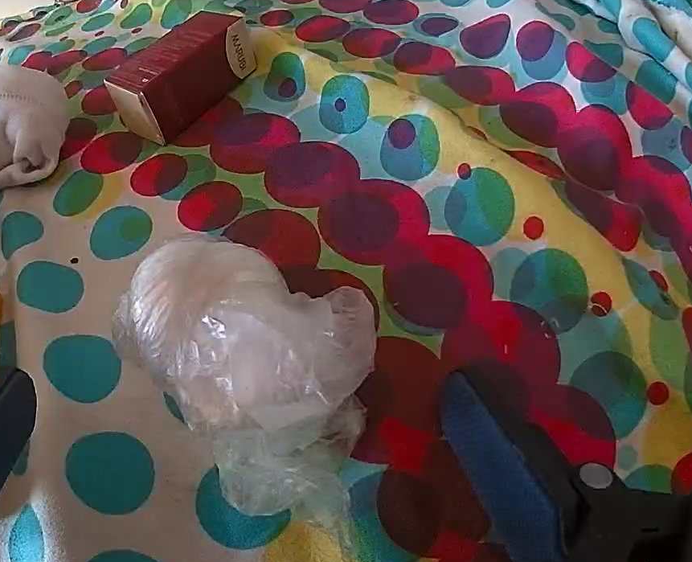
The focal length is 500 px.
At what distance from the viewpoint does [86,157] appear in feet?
0.607

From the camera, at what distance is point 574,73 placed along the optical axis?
0.173 meters

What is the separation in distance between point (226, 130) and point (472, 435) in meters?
0.149

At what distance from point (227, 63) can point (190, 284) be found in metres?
0.129

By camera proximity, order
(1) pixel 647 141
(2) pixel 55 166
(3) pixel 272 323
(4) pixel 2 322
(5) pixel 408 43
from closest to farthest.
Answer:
(3) pixel 272 323 → (4) pixel 2 322 → (1) pixel 647 141 → (2) pixel 55 166 → (5) pixel 408 43

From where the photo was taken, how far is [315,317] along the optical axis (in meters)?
0.099

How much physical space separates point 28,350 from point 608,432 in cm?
17.4

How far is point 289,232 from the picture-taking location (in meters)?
0.158

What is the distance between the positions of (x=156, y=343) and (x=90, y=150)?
13.0cm

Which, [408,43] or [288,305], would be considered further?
[408,43]

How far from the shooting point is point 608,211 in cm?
14.5

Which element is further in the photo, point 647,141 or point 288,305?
point 647,141

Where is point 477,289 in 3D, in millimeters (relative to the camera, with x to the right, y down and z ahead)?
(39, 3, 142)

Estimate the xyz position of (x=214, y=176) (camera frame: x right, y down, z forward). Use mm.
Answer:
(-48, -38, 175)

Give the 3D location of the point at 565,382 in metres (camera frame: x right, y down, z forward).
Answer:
(0.061, 0.028, 0.125)

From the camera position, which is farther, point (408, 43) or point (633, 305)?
point (408, 43)

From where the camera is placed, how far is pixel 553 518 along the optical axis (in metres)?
0.069

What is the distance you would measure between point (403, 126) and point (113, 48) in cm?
18.6

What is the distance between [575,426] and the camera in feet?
0.387

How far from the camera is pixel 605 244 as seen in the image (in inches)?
5.08

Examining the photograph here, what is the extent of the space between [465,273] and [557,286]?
0.092 feet

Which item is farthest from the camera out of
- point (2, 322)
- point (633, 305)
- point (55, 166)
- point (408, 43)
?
point (408, 43)

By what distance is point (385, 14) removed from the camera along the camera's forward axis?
0.770 feet
